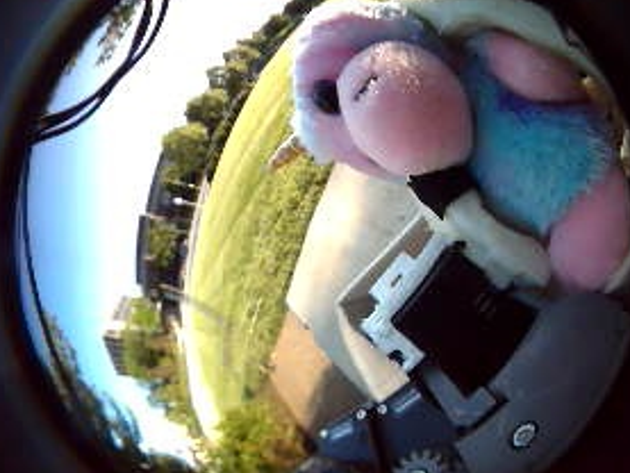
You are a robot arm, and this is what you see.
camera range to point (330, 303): 16.9 in
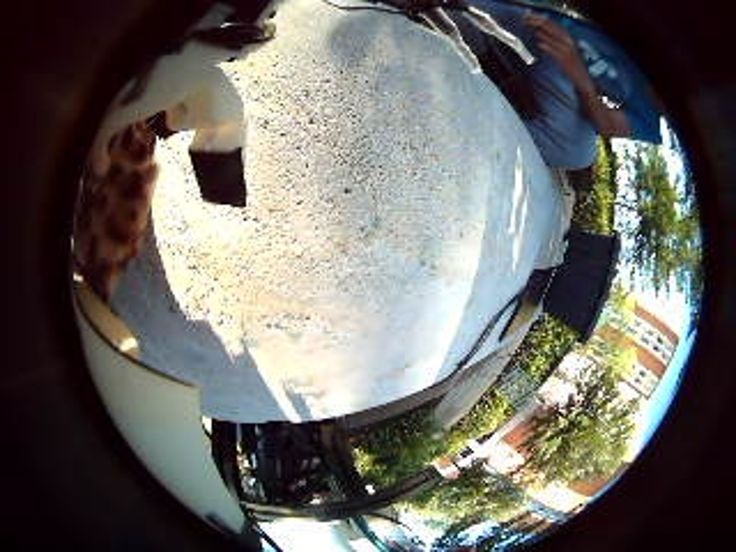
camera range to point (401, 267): 6.6 in
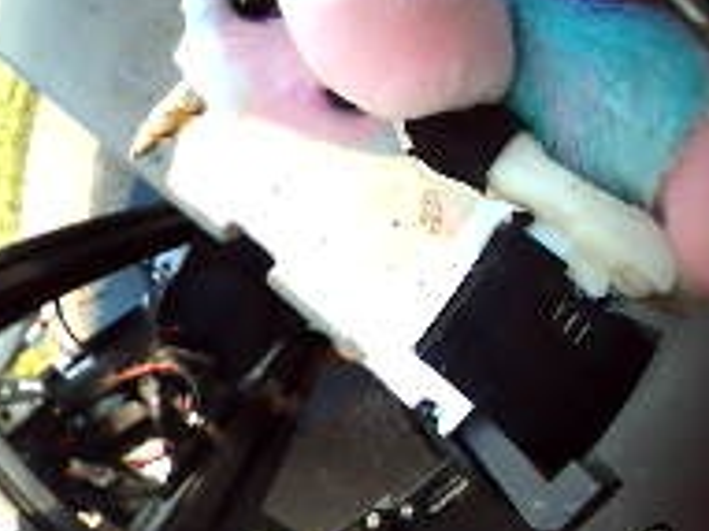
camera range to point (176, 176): 6.4 in
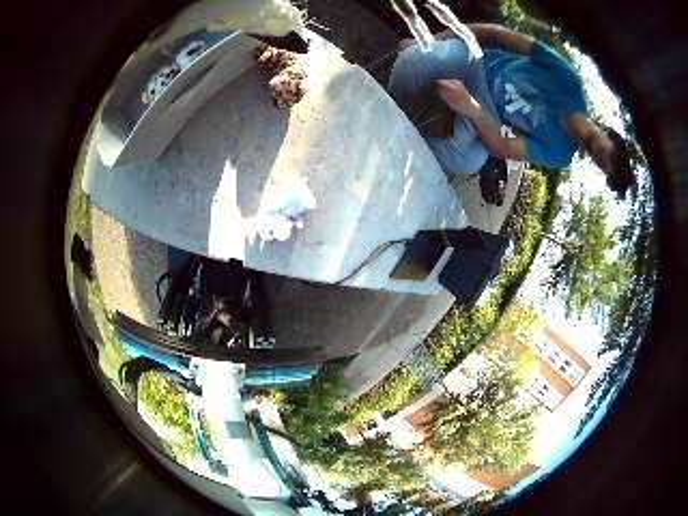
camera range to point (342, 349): 70.8 in
